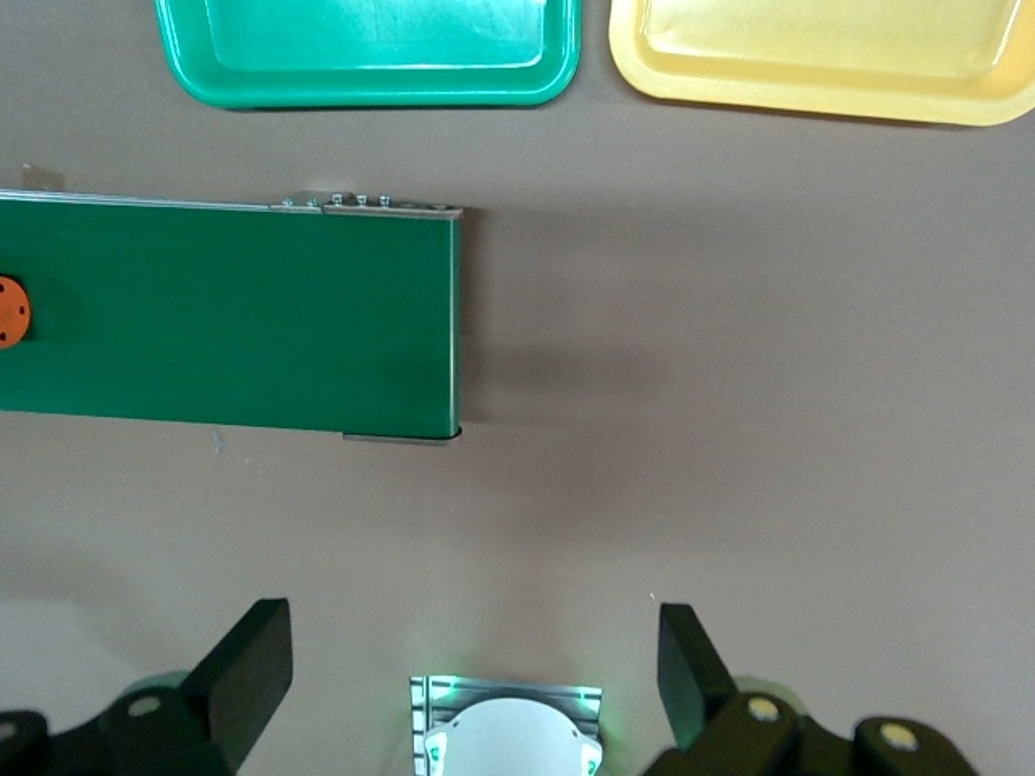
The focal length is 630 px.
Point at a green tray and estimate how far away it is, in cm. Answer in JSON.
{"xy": [238, 52], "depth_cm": 39.7}
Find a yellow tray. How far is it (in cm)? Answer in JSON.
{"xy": [914, 60], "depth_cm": 38.0}
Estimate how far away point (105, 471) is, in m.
0.55
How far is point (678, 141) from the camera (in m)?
0.41
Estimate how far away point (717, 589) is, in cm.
56.8
